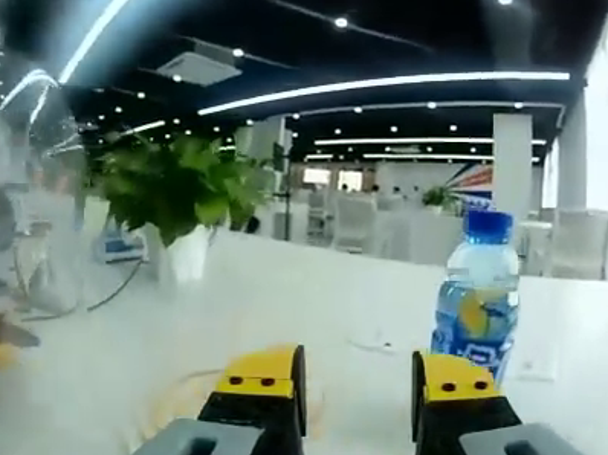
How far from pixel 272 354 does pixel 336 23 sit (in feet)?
11.492

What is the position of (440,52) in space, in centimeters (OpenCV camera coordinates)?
(150.8, -199.1, 305.7)

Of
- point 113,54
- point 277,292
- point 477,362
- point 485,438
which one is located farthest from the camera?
point 113,54

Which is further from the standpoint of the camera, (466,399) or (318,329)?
(318,329)

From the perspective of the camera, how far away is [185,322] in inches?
19.00

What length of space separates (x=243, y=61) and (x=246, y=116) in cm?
143.7

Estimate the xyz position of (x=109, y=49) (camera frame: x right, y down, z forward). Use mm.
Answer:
(-2758, -2230, 3303)

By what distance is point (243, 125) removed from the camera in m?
5.160

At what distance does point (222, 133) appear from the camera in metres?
5.255

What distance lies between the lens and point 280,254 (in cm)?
107.3

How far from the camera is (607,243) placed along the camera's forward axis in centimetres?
134.0

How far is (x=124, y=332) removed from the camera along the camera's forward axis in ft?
1.359

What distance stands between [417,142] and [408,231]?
4.059 m

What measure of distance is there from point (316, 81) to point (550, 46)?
3095 millimetres

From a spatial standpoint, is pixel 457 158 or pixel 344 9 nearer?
pixel 344 9

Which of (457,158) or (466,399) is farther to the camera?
(457,158)

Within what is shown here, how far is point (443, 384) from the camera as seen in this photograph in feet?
0.250

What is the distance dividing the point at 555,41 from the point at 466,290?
3.794 meters

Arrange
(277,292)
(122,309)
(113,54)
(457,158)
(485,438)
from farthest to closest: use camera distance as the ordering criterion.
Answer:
(457,158) → (113,54) → (277,292) → (122,309) → (485,438)

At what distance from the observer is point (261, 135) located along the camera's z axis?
5.033 meters

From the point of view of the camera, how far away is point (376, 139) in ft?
16.055

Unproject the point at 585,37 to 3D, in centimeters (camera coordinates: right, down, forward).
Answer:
(288.0, -195.8, 195.9)

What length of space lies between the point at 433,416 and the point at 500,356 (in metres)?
0.188
